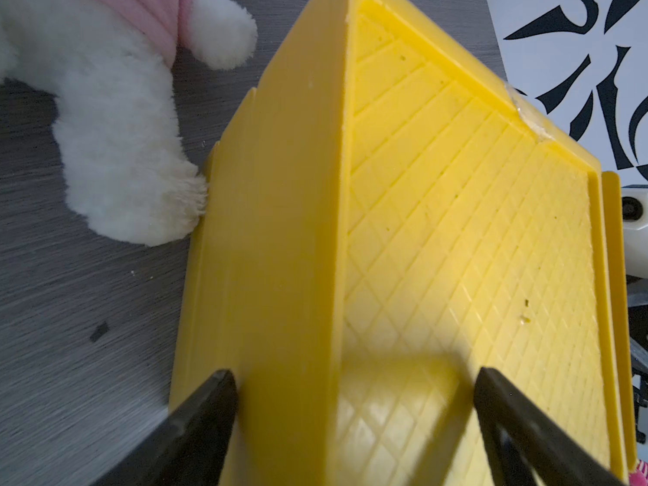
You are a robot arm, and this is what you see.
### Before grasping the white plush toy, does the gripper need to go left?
Yes

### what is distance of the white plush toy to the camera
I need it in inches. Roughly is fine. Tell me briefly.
Approximately 6 in.

